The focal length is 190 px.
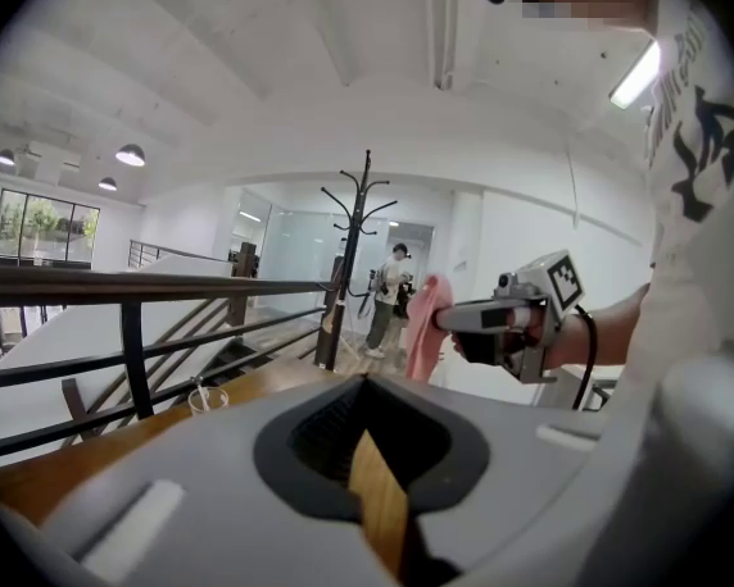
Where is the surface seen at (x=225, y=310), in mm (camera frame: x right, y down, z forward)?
(-1813, 242, 2129)

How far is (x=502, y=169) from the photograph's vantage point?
1.420 m

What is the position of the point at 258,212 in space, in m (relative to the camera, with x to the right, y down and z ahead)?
(-2.571, -1.926, 3.963)

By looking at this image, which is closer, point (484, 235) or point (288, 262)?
point (484, 235)

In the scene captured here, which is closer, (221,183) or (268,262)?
(221,183)

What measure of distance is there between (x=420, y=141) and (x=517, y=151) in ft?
3.309

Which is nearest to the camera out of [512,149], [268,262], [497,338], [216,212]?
[497,338]

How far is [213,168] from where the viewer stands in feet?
7.578

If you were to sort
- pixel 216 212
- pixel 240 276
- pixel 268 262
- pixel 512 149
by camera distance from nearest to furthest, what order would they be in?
pixel 512 149
pixel 240 276
pixel 216 212
pixel 268 262

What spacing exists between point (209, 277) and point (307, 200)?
4.104m

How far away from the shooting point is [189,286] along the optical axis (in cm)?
47.1

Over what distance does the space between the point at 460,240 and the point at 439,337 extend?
259.5 centimetres

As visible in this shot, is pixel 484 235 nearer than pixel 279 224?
Yes

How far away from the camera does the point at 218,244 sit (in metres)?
2.746

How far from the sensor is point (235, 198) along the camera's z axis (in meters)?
2.773

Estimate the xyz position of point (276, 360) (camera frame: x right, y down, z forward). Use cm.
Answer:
(-35.9, 27.4, 70.9)

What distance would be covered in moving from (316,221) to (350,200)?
0.916m

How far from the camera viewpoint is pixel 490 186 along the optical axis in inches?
57.54

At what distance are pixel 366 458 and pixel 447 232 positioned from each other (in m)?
3.714

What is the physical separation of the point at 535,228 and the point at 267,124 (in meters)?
3.577

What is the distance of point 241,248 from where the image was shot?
7.225 ft

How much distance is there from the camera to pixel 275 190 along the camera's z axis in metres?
3.627

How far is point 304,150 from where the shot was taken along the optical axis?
1.879 m
